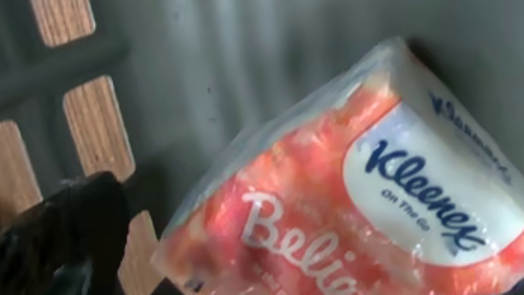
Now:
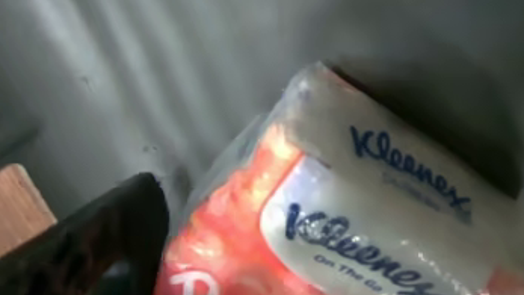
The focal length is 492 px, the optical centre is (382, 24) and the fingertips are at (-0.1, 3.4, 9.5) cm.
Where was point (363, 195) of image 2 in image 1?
[441, 142]
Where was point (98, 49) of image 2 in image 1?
out of view
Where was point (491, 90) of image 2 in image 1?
out of view
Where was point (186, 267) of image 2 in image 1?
[256, 188]
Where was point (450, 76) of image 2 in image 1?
[502, 71]
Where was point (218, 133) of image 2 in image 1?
[285, 91]
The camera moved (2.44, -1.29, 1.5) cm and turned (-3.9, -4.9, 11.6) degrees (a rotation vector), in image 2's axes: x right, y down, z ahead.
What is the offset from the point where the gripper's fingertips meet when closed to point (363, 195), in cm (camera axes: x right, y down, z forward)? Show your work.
In image 1: (441, 142)
Lens distortion: small
With the camera's turn undone = (441, 142) rotated by (3.9, 4.9, -11.6) degrees = (502, 90)
Parallax in x = 502 - 363 = 139 px
Pixels from centre = 502 - 382 = 120 px
Depth = (focal length · move right - pixels from centre · move ahead) / parallax = (492 · 2.44 - 120 · 1.5) / 139 = (1200.48 - 180) / 139 = 1020.48 / 139 = 7.3 cm
Right of the camera = (x - centre x) · depth / focal length = (363 - 382) · 7.3 / 492 = -0.3 cm
Down from the camera = (y - centre y) · depth / focal length = (195 - 24) · 7.3 / 492 = 2.5 cm
From the fingertips = (right, down, depth) - fingertips = (-0.3, 2.5, 7.3) - (-0.1, 3.4, 9.5) = (-0.2, -0.9, -2.2) cm
Is that point where the fingertips would close? maybe
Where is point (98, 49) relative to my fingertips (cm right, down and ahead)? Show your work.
In image 1: out of view, so can't triangulate
Depth ≈ 10.3 cm
Right of the camera = (x - centre x) · depth / focal length = (98 - 382) · 10.3 / 492 = -5.9 cm
Down from the camera = (y - centre y) · depth / focal length = (49 - 24) · 10.3 / 492 = 0.5 cm
From the fingertips = (right, down, depth) - fingertips = (-5.9, 0.5, 10.3) - (-0.1, 3.4, 9.5) = (-5.8, -2.9, 0.8) cm
Is that point where the fingertips would close? no
